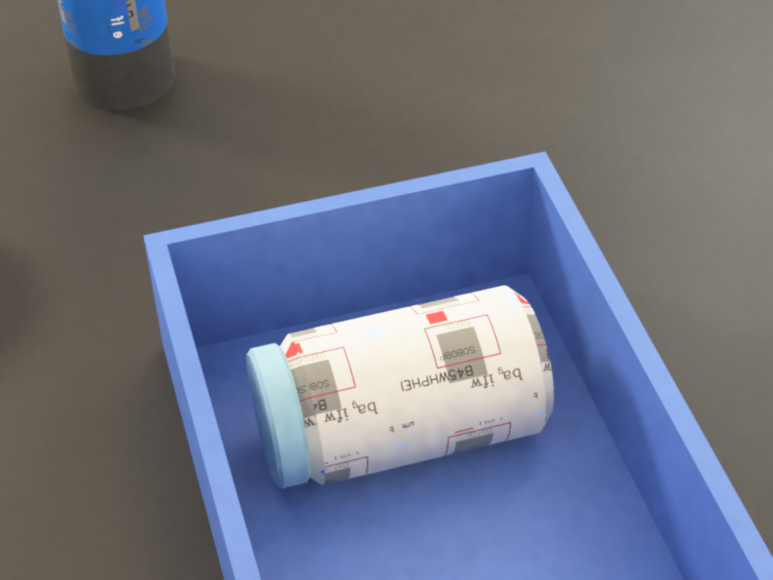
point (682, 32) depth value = 99.7 cm
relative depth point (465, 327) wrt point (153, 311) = -11.5 cm
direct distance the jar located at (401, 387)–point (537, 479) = 8.6 cm
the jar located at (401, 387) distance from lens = 71.1 cm
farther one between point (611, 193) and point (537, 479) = point (611, 193)
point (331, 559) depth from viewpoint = 72.1 cm
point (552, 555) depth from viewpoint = 71.9 cm
